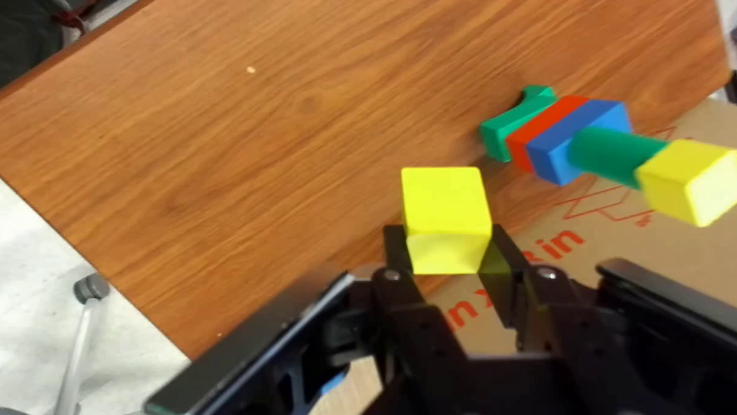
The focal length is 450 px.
Question: Which of these two is further from the camera: the point at <253, 94>, the point at <19, 362>?
Answer: The point at <19, 362>.

Question: camera to the point at <659, 253> distance pls
Answer: 386 mm.

Question: What's the depth to the point at <125, 363>?
Answer: 1164 mm.

Question: The point at <10, 390> vs the point at <309, 253>: how much deeper into the scene is the first?
Answer: 712 mm.

Question: Is distance camera to the point at <93, 19> smaller than 2000 mm?
Answer: Yes.

Question: Tell me the distance between the point at <19, 362> and the point at <125, 363>.
Answer: 230 mm.

